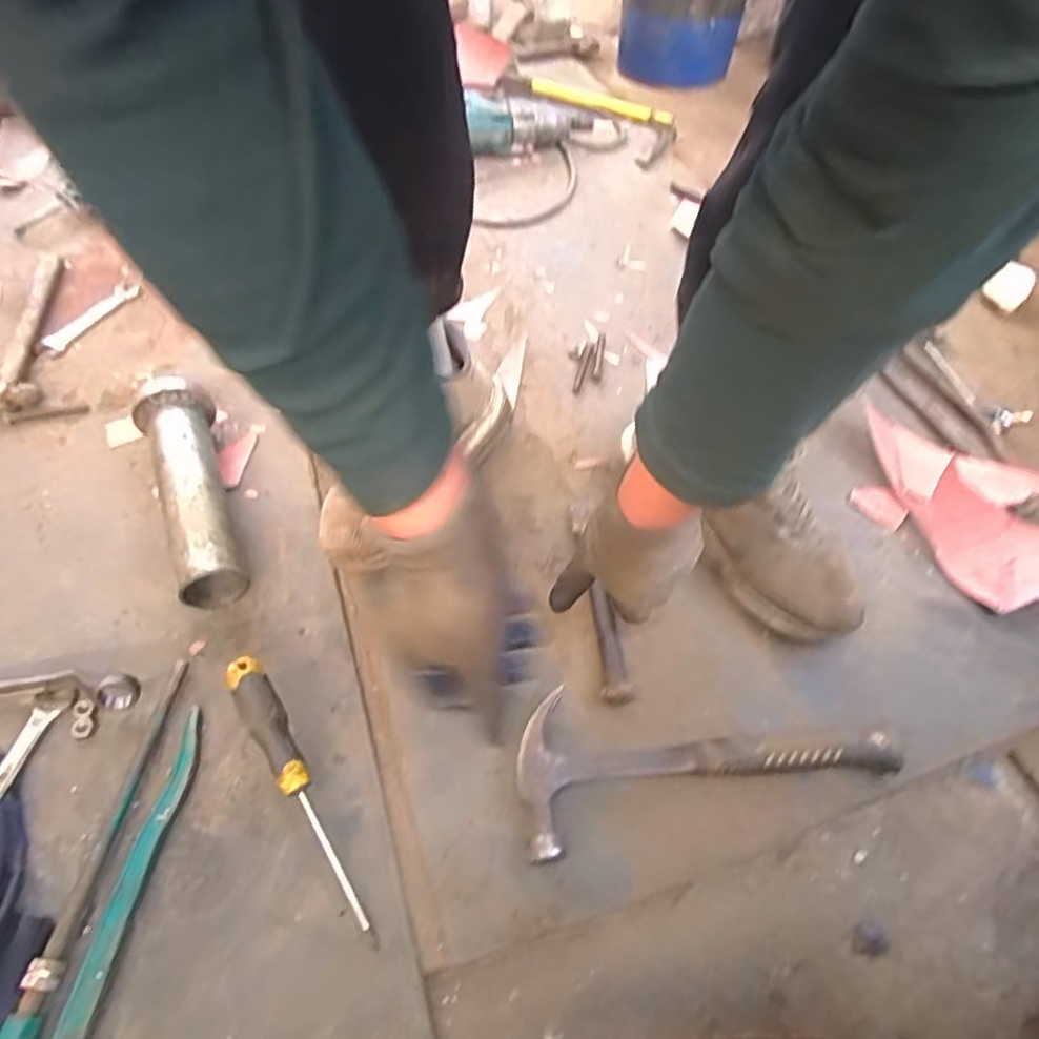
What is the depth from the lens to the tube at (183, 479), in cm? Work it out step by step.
Edge pixels: (162, 376), (223, 607)
True size across the view ≈ 24.1 cm
Size in pixels = √((223 − 162)² + (607 − 376)²) = 239 px
Focal length ≈ 640 px
Distance from the camera = focal length × true size ÷ size in pixels = 640 × 24.1 ÷ 239 = 64.5 cm
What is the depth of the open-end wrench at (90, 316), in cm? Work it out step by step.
Edge pixels: (43, 351), (139, 285)
True size across the view ≈ 15.4 cm
Size in pixels = √((139 − 43)² + (351 − 285)²) = 116 px
Distance from the camera = focal length × true size ÷ size in pixels = 640 × 15.4 ÷ 116 = 85.0 cm
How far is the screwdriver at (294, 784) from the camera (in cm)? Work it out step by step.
Edge pixels: (234, 659), (372, 937)
True size across the view ≈ 23.9 cm
Size in pixels = √((372 − 234)² + (937 − 659)²) = 310 px
Distance from the camera = focal length × true size ÷ size in pixels = 640 × 23.9 ÷ 310 = 49.3 cm
